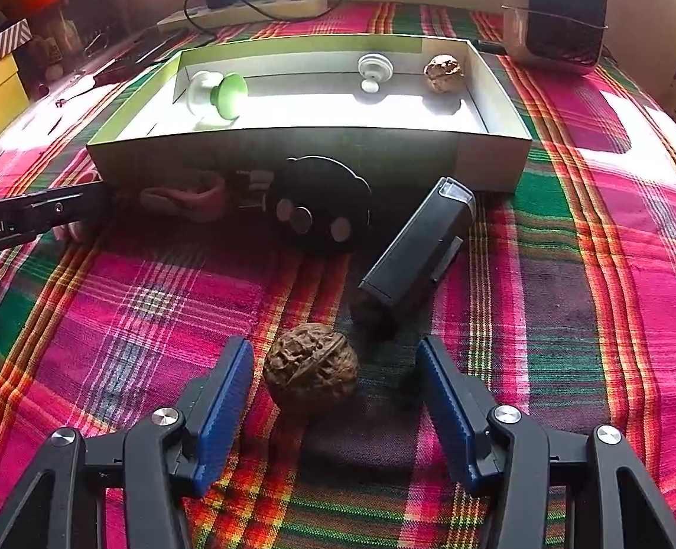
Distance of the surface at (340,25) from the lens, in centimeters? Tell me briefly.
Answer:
The surface at (340,25) sits 36 cm from the camera.
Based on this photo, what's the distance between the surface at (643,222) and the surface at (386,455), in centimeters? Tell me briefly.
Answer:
Going straight from the surface at (643,222) to the surface at (386,455) covers 20 cm.
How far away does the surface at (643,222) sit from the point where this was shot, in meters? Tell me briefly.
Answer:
In this image, the depth of the surface at (643,222) is roughly 0.16 m.
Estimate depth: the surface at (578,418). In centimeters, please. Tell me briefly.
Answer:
Seen from the camera, the surface at (578,418) lies at a depth of 10 cm.
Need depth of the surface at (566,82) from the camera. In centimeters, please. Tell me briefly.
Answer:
The z-distance from the camera to the surface at (566,82) is 27 cm.
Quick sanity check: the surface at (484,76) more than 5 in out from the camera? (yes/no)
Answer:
yes
